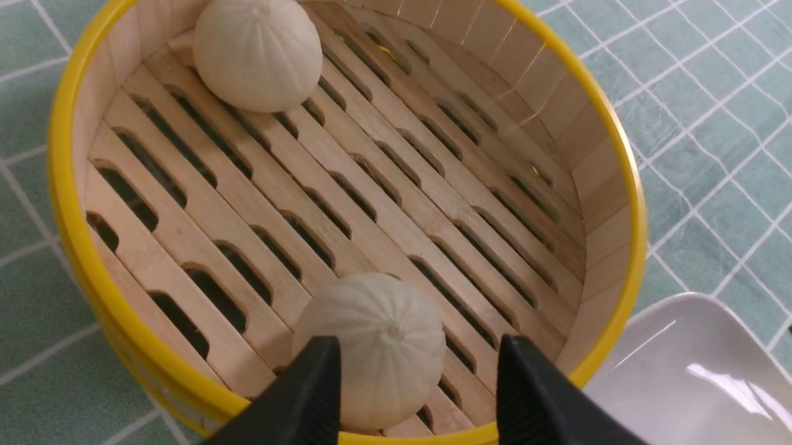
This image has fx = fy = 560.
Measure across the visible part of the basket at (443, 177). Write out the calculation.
True size ~ 20.9 cm
Edge pixels: (57, 222), (646, 222)
Apparent size = 646 - 57 = 589 px
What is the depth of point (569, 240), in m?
0.249
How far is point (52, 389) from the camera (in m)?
0.188
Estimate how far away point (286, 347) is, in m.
0.189
